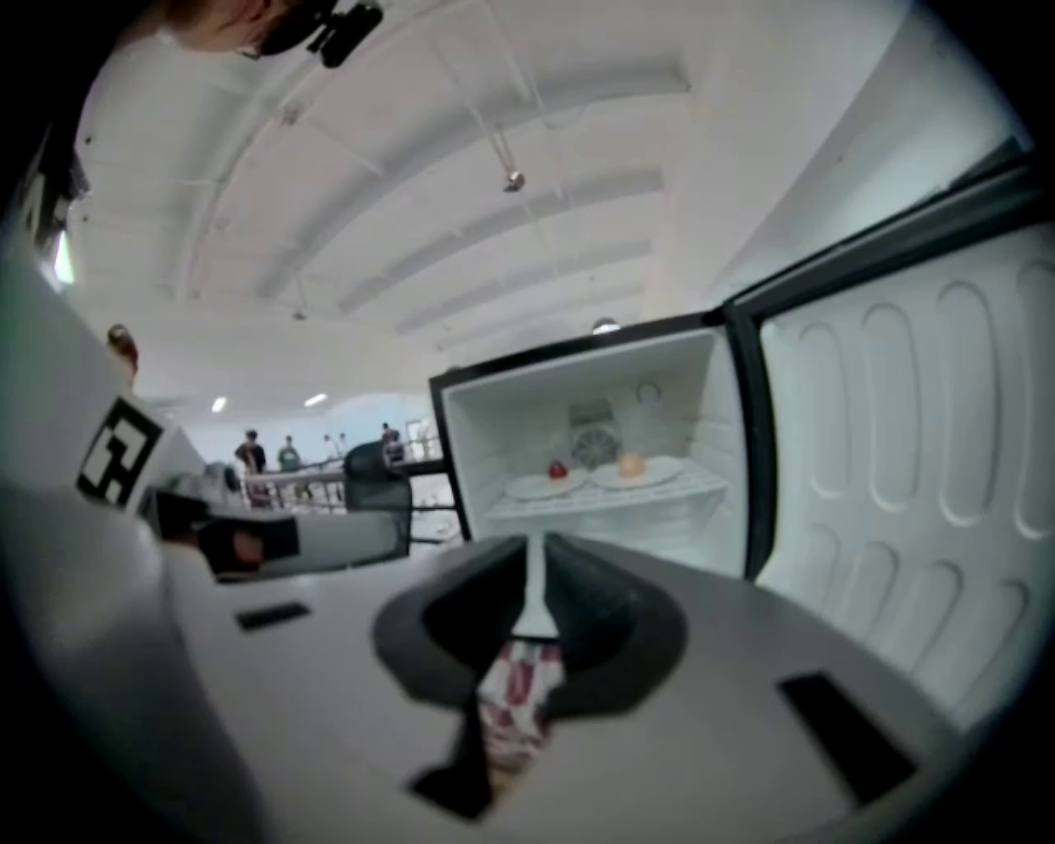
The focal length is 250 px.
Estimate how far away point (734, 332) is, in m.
0.208
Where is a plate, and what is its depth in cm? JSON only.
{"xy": [533, 488], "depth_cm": 42.5}
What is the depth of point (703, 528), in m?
0.380
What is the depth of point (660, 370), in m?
0.410
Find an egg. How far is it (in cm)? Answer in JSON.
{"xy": [632, 464], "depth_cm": 38.3}
